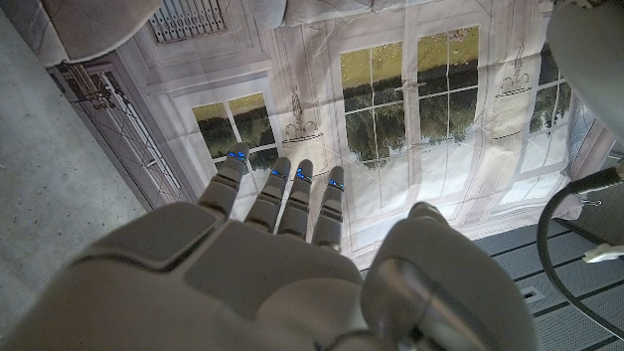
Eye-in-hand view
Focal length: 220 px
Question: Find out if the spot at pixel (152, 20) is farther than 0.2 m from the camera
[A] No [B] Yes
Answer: [B] Yes

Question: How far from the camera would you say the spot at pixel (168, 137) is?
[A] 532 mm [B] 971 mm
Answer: [A] 532 mm

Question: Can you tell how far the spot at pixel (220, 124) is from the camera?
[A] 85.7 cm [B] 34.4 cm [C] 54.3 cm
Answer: [C] 54.3 cm

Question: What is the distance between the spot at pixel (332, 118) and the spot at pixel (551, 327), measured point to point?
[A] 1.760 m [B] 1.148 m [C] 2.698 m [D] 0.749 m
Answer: [A] 1.760 m

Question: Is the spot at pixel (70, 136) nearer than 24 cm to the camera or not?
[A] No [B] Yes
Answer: [A] No

